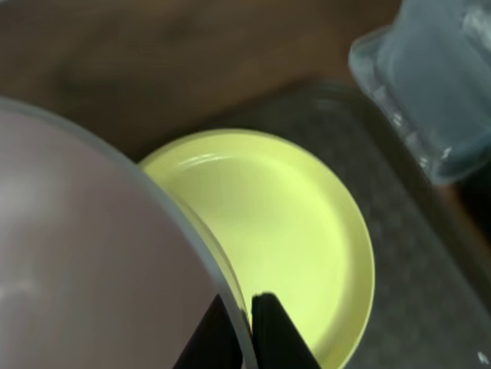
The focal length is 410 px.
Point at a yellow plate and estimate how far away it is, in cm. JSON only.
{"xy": [267, 196], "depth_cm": 30.1}
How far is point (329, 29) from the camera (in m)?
0.364
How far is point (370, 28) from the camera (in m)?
0.368
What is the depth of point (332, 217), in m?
0.296
